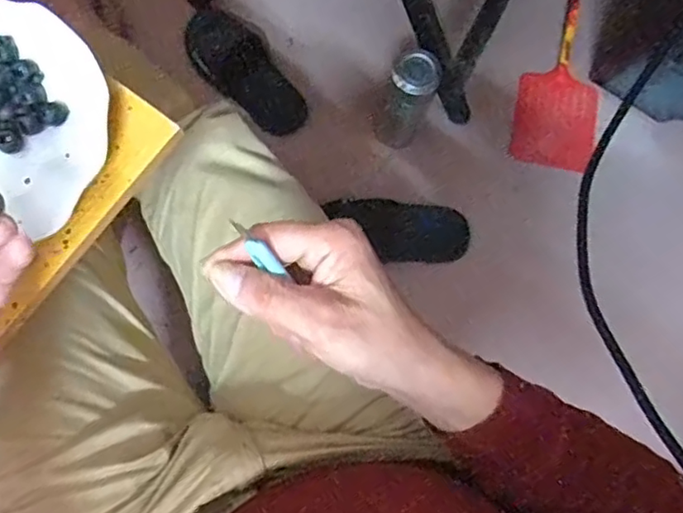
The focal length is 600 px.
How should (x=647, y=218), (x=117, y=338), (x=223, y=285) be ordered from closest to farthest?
1. (x=223, y=285)
2. (x=117, y=338)
3. (x=647, y=218)

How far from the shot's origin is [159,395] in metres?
0.47

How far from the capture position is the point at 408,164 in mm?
912

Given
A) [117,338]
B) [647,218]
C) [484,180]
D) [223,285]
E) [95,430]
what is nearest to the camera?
[223,285]

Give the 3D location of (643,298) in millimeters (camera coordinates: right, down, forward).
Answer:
(584, 77, 1194)

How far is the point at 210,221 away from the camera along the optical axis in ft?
1.68

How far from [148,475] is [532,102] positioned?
2.584ft

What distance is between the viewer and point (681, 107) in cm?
86.2

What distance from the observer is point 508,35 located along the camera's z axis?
0.98 m

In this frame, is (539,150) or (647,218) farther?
(647,218)

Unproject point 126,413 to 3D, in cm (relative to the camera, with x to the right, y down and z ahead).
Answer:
(-15.9, 11.5, 44.7)

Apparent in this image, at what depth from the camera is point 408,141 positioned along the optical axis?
0.90 m

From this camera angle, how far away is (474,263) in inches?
36.89

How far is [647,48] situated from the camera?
834 mm

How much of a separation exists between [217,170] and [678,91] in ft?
2.22

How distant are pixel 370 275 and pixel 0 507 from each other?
0.29 m

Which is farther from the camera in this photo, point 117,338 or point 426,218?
point 426,218

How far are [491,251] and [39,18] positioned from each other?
2.298ft

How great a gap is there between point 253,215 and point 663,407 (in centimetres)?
112.3

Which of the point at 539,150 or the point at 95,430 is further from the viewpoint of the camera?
the point at 539,150

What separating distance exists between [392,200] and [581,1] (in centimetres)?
43.1

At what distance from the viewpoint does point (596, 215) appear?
115.6 centimetres

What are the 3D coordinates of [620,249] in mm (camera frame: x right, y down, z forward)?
(532, -17, 1169)
